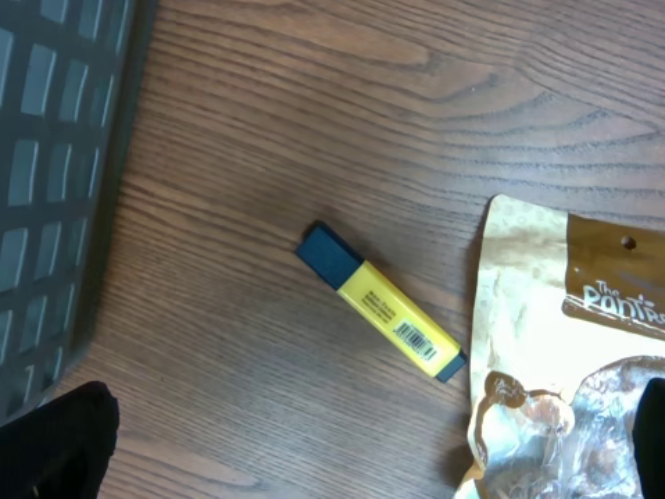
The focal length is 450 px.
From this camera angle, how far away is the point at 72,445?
79 mm

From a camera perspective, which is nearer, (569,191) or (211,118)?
(569,191)

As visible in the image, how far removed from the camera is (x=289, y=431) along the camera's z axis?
0.948 feet

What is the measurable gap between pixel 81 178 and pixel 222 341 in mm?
123

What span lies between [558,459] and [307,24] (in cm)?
27.8

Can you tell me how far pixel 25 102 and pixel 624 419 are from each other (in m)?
0.311

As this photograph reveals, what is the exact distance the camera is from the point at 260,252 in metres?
0.275

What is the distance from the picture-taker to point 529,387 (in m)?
0.238

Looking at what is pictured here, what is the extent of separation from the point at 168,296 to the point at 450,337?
0.175m

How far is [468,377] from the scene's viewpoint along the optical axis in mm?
267

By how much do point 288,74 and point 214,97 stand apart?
4.5 cm

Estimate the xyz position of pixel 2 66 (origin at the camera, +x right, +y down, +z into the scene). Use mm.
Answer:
(-110, -61, 155)

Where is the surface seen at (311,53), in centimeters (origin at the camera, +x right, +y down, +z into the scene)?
(-1.1, -11.0, 25.5)

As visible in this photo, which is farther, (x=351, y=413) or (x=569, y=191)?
(x=351, y=413)

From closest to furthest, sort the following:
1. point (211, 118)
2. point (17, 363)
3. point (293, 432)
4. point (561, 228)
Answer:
point (17, 363), point (561, 228), point (211, 118), point (293, 432)

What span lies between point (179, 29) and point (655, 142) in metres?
0.275

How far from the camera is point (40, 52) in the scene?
171 millimetres

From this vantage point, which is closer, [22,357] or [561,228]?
[22,357]

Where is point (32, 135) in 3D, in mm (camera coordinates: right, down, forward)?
(-116, -44, 180)

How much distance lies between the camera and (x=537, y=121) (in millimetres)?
243

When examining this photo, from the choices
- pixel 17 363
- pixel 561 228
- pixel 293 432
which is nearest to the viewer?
pixel 17 363

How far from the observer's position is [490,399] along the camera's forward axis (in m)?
0.248

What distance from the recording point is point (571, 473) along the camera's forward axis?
0.239 m
